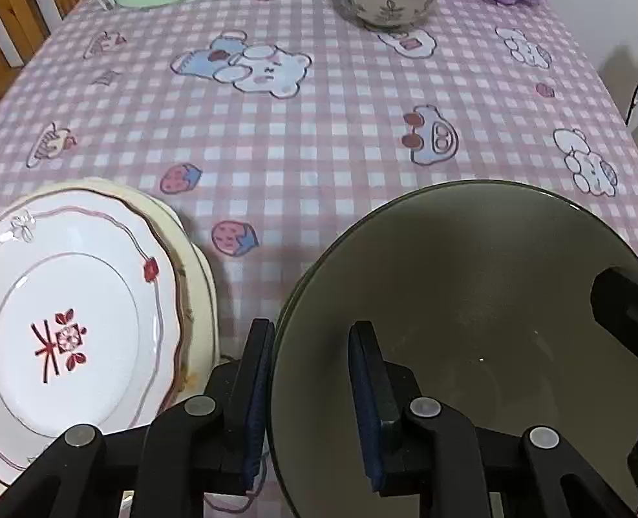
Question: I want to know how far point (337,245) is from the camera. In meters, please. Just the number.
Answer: 0.113

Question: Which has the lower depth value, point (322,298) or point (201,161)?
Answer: point (322,298)

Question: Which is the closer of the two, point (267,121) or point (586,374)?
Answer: point (586,374)

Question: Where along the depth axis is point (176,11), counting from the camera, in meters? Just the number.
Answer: 0.381

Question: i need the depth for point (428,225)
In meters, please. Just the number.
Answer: 0.123

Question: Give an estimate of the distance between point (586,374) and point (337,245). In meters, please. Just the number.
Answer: 0.102

